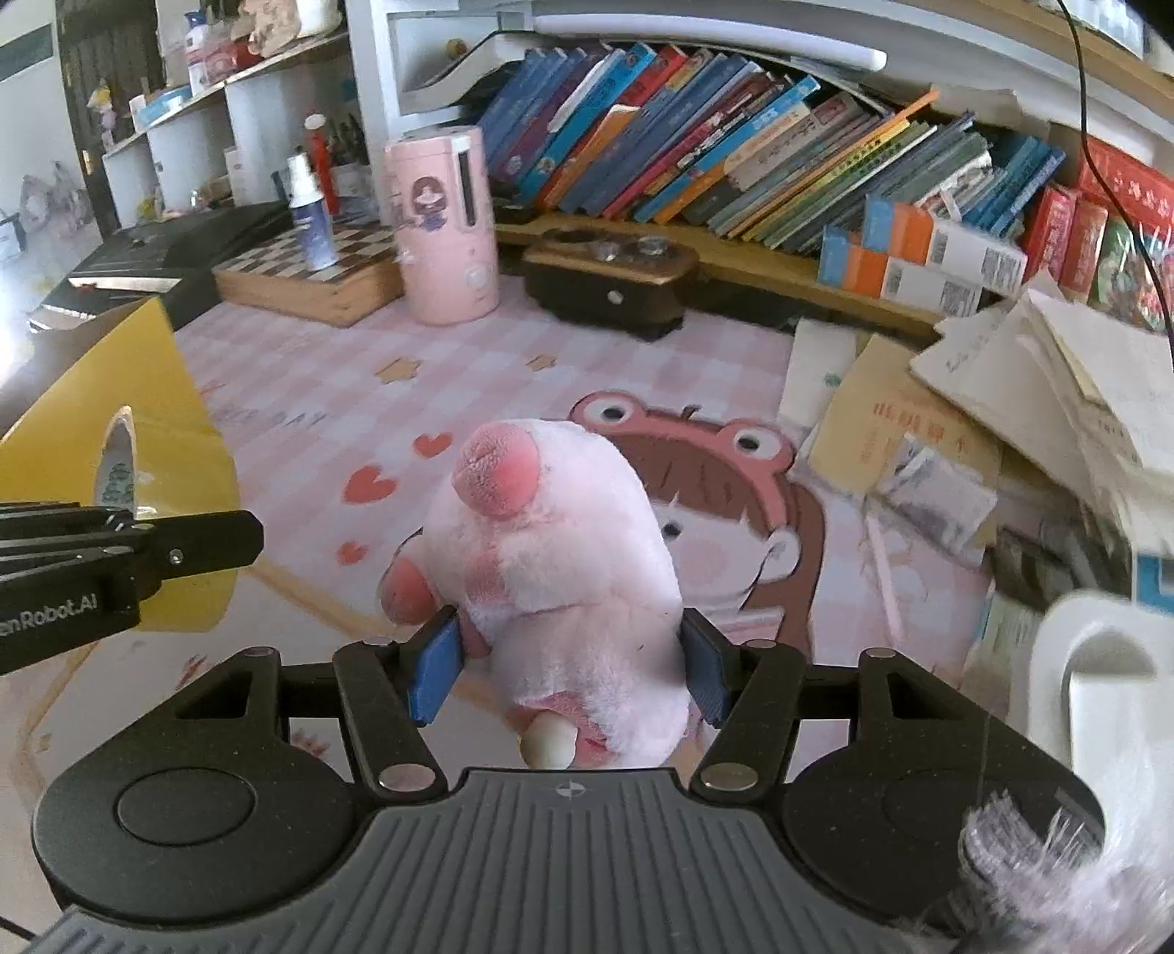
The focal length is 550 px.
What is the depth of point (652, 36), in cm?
35.6
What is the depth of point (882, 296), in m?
0.38
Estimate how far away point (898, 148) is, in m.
0.33
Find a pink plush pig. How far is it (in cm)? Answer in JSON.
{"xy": [566, 558], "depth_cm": 11.4}
